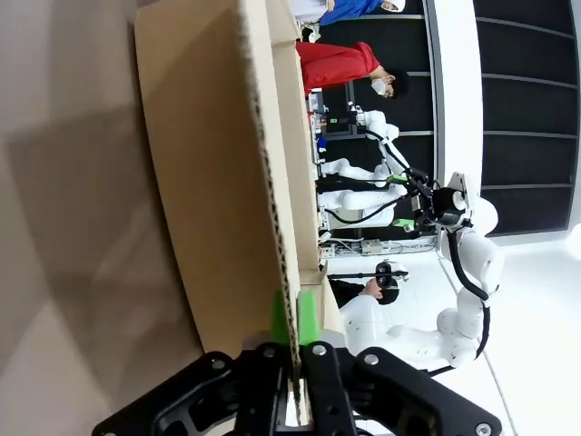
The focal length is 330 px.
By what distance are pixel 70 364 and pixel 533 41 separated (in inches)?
199.97

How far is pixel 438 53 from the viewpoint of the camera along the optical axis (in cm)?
344.9

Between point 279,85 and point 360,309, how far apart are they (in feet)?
2.539

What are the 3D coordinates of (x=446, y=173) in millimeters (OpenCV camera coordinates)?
(2125, -680, 4115)

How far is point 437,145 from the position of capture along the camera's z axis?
4.009 meters

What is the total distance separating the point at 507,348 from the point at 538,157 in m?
2.759

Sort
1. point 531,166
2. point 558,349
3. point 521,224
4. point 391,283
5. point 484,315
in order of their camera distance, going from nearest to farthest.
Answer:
1. point 484,315
2. point 391,283
3. point 558,349
4. point 531,166
5. point 521,224

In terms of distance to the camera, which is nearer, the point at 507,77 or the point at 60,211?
the point at 60,211

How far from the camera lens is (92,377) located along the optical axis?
0.480ft

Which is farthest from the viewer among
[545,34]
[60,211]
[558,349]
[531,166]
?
[531,166]

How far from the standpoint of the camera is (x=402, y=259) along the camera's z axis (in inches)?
213.79

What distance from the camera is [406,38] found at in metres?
3.519

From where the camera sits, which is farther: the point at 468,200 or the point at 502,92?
the point at 502,92

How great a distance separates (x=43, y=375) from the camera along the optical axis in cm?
11.2

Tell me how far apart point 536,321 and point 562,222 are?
2.199 m

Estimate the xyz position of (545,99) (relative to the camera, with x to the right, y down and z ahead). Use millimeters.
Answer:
(3505, -1697, 3324)

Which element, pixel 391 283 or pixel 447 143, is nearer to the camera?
pixel 391 283

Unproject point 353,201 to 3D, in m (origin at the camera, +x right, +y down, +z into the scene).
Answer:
(0.405, -0.139, 2.075)

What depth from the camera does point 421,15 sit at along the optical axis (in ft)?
10.888

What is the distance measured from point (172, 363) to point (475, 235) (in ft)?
2.272

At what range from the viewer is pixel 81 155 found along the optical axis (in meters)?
0.156

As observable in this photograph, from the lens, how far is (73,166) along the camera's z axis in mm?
149

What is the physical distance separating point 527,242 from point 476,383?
2.954m
